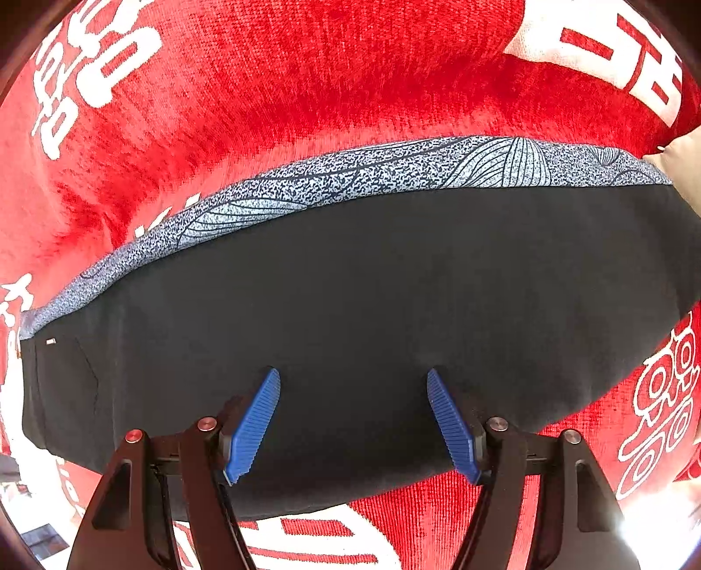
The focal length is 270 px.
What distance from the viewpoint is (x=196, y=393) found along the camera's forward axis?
130 millimetres

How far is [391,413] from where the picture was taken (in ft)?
0.378

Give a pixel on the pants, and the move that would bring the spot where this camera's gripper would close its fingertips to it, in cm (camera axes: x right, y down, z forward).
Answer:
(351, 307), offset (-0.1, -2.9, 0.1)

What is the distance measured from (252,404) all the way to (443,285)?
101 mm

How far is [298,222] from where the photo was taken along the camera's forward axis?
148 mm

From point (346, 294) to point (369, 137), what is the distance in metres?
0.105

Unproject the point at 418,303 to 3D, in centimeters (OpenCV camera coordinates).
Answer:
(3.2, 0.4, 12.7)

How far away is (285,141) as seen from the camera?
159mm

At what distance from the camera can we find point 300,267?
0.142 meters

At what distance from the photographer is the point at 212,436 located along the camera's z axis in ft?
0.223

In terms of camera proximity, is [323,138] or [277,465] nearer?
[277,465]

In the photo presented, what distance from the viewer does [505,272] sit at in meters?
0.126

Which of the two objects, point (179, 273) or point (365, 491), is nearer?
point (365, 491)

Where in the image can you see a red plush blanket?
[351, 75]

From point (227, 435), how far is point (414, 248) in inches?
4.59

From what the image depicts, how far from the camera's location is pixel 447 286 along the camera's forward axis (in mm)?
128

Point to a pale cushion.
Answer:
[684, 154]

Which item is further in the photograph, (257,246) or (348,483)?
(257,246)

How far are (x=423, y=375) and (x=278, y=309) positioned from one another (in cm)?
7.9

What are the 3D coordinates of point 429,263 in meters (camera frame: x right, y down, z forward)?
(0.038, -0.016, 0.132)
